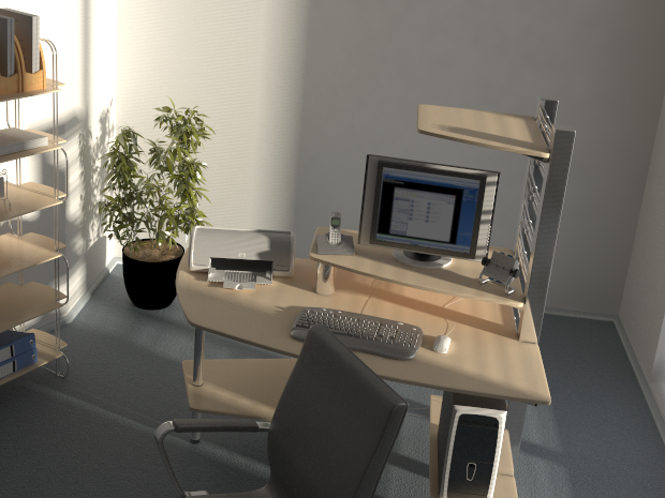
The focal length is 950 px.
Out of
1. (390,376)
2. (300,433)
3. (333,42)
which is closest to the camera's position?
(300,433)

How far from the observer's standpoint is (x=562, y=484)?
4036 millimetres

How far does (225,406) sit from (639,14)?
116 inches

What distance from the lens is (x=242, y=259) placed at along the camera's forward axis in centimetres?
397

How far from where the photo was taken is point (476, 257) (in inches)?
148

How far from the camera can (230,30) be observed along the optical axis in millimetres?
5139

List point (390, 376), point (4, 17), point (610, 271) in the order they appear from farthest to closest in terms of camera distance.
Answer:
point (610, 271) → point (4, 17) → point (390, 376)

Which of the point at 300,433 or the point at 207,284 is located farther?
the point at 207,284

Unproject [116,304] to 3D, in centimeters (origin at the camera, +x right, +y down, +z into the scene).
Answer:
(-117, 30, 521)

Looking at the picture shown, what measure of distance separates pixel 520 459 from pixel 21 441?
6.92ft

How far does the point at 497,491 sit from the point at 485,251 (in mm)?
929

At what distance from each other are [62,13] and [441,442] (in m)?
2.57

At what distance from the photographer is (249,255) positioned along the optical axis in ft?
12.8

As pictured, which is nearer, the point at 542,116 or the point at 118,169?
the point at 542,116

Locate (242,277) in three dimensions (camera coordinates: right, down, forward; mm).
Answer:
(-366, 117, 3909)

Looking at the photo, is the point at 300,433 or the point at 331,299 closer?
the point at 300,433

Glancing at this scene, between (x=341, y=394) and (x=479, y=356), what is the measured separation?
3.01ft

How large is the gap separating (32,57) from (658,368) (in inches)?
130

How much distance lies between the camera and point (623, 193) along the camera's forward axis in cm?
527

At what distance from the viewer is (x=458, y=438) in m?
3.50

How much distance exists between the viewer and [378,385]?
102 inches

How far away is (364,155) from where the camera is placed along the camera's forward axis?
5.33 meters

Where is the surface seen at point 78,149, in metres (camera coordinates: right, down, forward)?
(-1.29, -0.51, 4.84)
